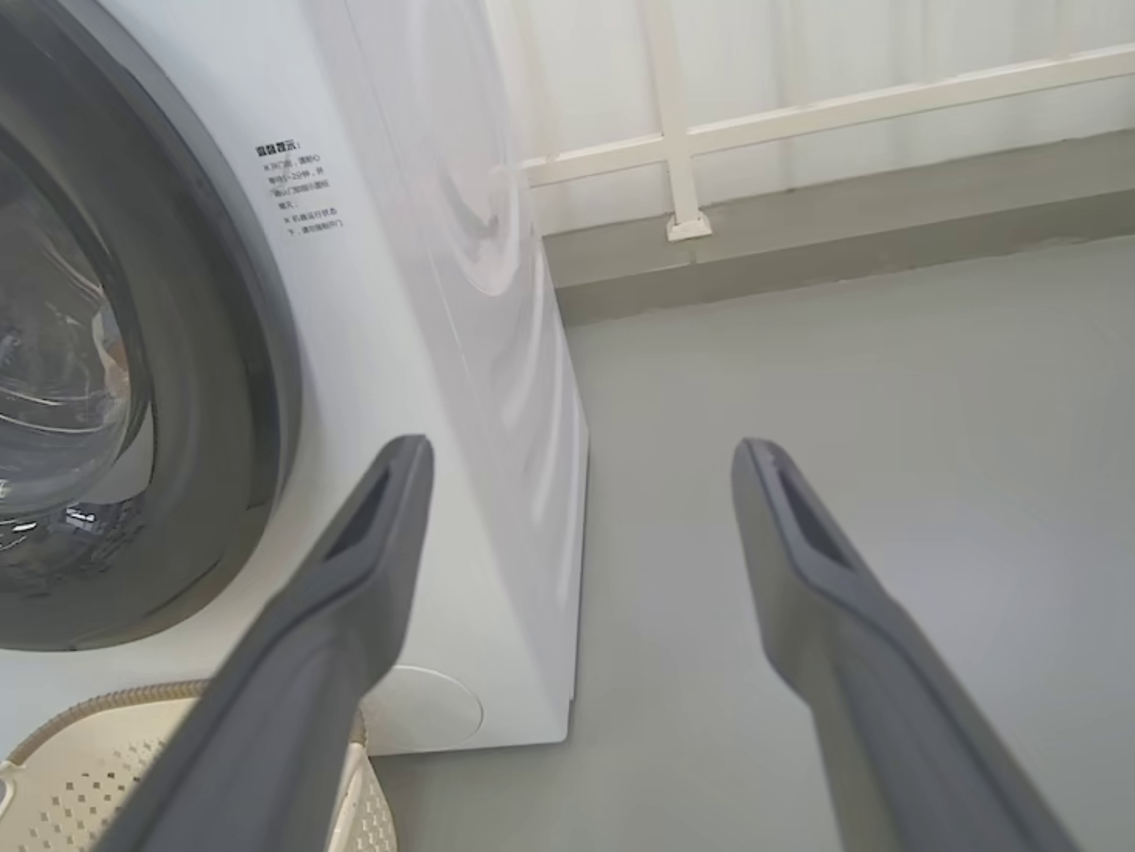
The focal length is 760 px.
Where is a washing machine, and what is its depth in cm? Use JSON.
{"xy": [56, 246], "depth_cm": 40.1}
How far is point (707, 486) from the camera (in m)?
0.86
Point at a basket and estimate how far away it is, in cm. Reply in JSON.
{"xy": [70, 775], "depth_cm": 58.1}
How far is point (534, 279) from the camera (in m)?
0.78
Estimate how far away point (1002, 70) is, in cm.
122.1
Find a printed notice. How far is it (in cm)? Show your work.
Location: (296, 177)
Edges: (286, 141), (314, 234)
Size in the image = sqrt((314 - 286)**2 + (234 - 141)**2) = 97 px
Physical size ~ 4.5 cm
Distance = focal length * physical size / size in the image = 760 * 4.5 / 97 = 35.3 cm
